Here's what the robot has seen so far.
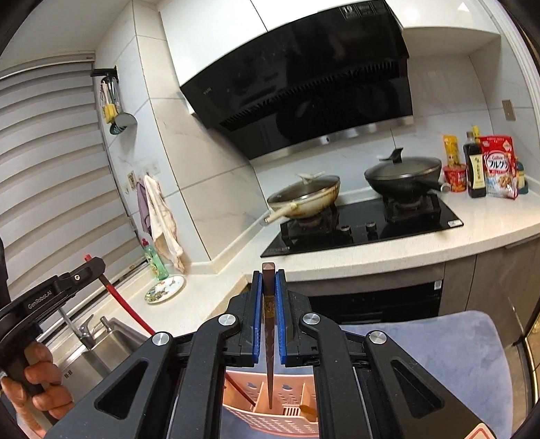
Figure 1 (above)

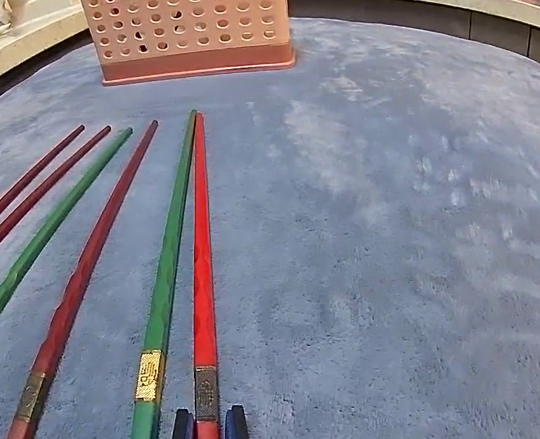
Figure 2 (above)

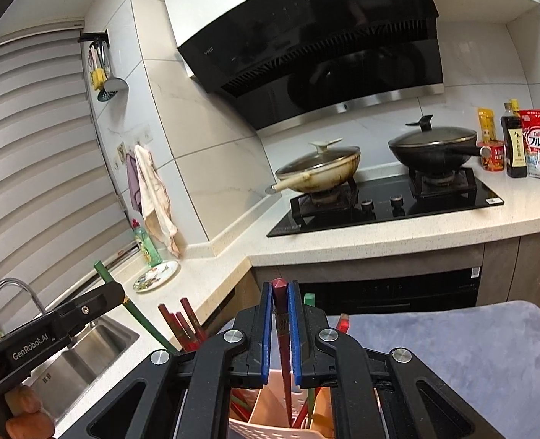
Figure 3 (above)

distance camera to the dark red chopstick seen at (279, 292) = 10.9 cm
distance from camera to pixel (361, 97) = 82.2 cm
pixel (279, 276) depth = 70.6 cm
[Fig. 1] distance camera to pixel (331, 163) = 104.7 cm
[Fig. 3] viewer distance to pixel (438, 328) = 29.1 cm
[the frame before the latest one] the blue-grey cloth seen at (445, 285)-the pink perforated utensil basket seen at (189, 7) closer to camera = The blue-grey cloth
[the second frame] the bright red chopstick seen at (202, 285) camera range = 15.5 cm
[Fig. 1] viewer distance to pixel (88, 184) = 75.7 cm
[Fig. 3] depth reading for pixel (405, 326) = 33.0 cm
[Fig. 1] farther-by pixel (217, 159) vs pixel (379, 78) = 31.9 cm
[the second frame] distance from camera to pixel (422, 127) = 25.9 cm
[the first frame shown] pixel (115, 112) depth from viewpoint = 64.3 cm
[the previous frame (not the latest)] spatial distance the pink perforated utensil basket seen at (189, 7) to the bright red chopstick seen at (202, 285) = 27.5 cm
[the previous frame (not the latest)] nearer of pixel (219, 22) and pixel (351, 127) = Pixel (351, 127)
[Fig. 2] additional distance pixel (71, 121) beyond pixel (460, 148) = 7.4 cm
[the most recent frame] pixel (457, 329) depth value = 26.8 cm
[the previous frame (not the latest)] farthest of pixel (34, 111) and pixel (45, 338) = Pixel (34, 111)
